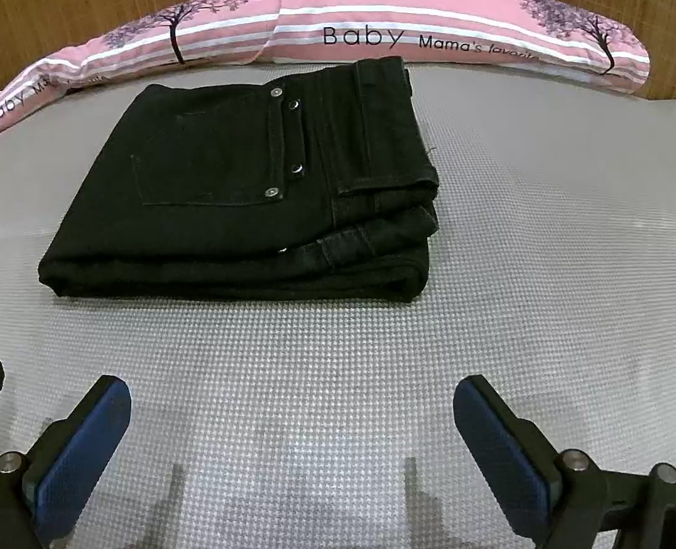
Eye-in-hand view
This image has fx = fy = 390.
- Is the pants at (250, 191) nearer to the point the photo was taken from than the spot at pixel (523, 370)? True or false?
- false
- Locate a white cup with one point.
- no white cup in this image
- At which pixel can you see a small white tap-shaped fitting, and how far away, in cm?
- small white tap-shaped fitting not found
